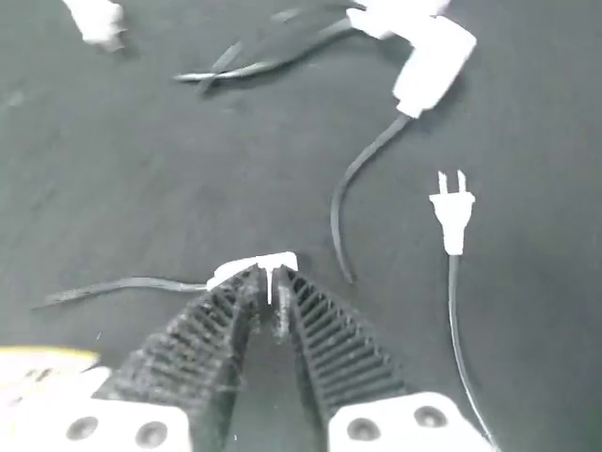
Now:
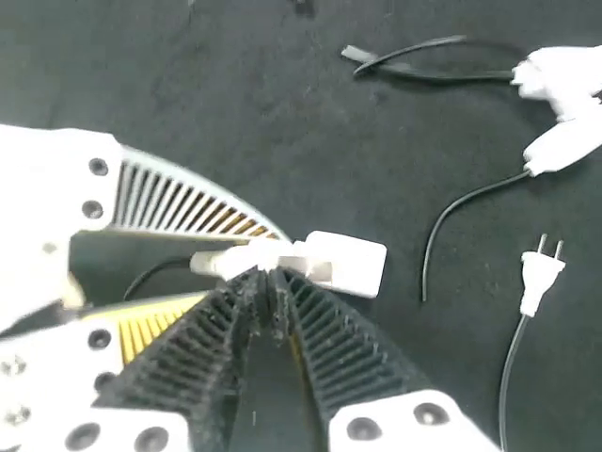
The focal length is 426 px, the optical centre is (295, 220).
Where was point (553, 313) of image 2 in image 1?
[483, 240]
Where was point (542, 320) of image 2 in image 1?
[475, 251]
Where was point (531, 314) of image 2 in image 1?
[460, 253]
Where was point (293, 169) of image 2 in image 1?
[182, 213]
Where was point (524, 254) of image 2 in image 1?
[430, 197]
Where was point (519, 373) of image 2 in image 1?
[470, 310]
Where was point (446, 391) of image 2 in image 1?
[405, 354]
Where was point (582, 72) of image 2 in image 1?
out of view
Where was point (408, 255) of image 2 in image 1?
[322, 246]
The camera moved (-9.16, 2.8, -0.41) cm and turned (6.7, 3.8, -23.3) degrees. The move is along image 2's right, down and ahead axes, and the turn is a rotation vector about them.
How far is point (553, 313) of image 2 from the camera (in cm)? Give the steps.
Same point in image 1: (483, 240)
Lens distortion: small
Corrected for the turn = (483, 240) rotated by (-6.7, -3.8, 23.3) degrees = (422, 355)
Parallax in x = 422 - 553 = -131 px
Pixels from centre = 422 - 295 = 127 px
Depth = (focal length * move right - pixels from centre * move ahead) / parallax = (426 * (-9.16) - 127 * (-0.41)) / (-131) = (-3902.16 - (-52.07)) / (-131) = -3850.09 / (-131) = 29.4 cm
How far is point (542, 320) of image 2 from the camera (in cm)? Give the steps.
Same point in image 1: (475, 251)
Lens distortion: small
Corrected for the turn = (475, 251) rotated by (-6.7, -3.8, 23.3) degrees = (411, 363)
Parallax in x = 411 - 542 = -131 px
Pixels from centre = 411 - 295 = 116 px
Depth = (focal length * move right - pixels from centre * move ahead) / parallax = (426 * (-9.16) - 116 * (-0.41)) / (-131) = (-3902.16 - (-47.56)) / (-131) = -3854.6 / (-131) = 29.4 cm
